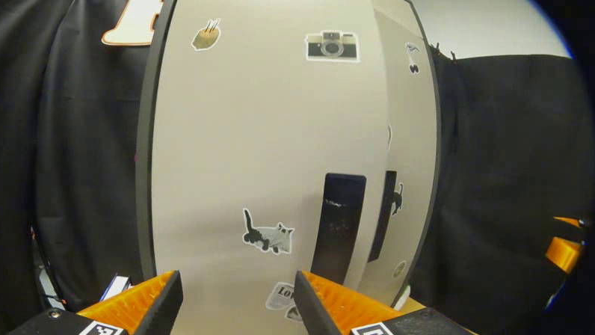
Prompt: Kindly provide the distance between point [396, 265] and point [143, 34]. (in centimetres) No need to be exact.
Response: about 86 centimetres

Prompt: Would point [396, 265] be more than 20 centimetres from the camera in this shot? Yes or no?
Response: yes

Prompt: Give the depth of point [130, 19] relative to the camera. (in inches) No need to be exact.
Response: about 17 inches

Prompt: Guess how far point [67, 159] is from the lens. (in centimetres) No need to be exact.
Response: about 41 centimetres

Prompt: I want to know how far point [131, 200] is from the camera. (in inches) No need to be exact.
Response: about 21 inches

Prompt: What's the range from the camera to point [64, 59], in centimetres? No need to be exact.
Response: about 35 centimetres

